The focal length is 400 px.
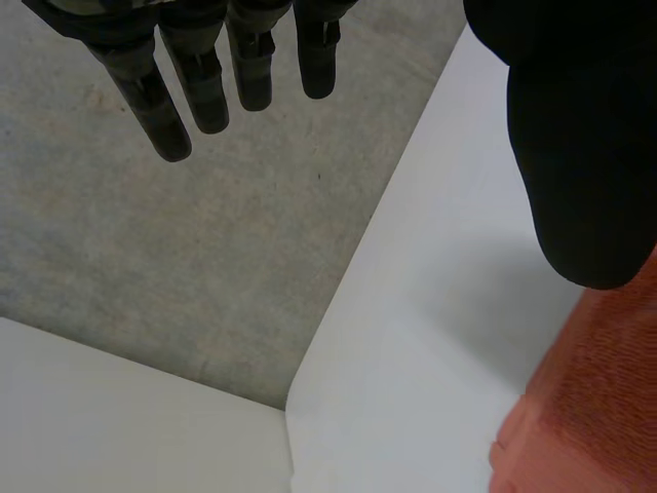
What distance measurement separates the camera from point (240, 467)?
46.6cm

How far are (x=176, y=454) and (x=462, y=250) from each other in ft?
1.269

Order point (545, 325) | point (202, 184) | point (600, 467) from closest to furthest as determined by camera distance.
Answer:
point (600, 467) < point (545, 325) < point (202, 184)

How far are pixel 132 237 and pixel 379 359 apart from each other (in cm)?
38.2

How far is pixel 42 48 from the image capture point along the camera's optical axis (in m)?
0.497

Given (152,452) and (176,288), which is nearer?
(152,452)

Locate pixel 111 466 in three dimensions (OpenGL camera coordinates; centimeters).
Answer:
(-22.1, -22.0, -40.4)

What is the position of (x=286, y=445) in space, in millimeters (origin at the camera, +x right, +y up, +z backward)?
(-57, -263, -541)

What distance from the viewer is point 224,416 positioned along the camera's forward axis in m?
0.553

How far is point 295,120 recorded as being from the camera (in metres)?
0.574

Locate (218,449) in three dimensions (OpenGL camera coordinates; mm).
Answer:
(-135, -242, -485)

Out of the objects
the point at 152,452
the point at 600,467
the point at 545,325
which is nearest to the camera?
the point at 600,467

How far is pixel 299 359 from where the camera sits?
64.2cm

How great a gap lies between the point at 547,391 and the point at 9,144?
2.092 feet

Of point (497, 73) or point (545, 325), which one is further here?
point (497, 73)

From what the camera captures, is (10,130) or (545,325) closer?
(545,325)

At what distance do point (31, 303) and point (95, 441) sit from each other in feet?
0.784

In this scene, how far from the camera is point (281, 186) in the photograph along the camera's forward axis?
58.7cm

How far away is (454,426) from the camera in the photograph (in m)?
0.265

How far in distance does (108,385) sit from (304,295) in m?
0.290

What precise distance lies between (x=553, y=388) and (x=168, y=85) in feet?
1.794

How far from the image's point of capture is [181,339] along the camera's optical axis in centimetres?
60.1

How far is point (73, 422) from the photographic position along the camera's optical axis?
1.451 ft
